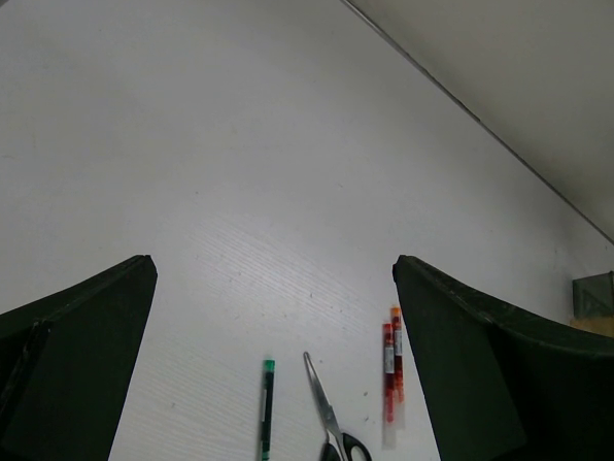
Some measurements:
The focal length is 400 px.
1. Looking at the image, does the pen located at <268, 383> sit to the right of the end effector? Return JSON.
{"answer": false}
2. What lateral offset separates the scissors from the gripper's fingertips? I need it in meters. Return JSON. Use signs: + is left.
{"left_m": -0.058}
3. How far must you still advance to be level with the pen located at <268, 383>? I need it in meters. Return JSON.
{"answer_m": 0.046}
